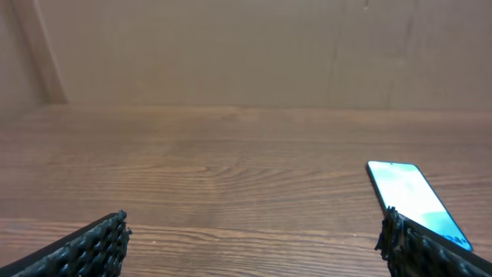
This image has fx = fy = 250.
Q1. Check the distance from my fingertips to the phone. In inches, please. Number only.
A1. 13.1

